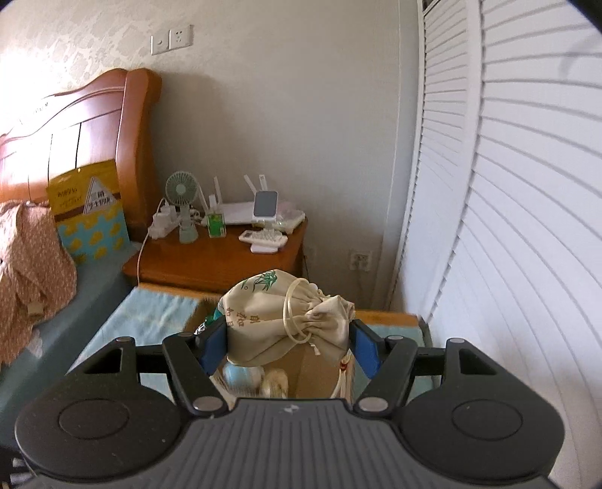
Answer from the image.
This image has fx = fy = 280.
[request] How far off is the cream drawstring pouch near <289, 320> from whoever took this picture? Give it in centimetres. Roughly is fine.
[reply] 13cm
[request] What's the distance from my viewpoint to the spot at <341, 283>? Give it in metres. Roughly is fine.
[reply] 1.10m
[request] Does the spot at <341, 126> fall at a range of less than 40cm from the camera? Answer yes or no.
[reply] no
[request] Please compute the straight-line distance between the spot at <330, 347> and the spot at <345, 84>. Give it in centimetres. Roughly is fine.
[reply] 83cm
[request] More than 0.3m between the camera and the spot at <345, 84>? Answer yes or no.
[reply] yes
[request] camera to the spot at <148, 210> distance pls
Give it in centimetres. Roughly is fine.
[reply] 85cm
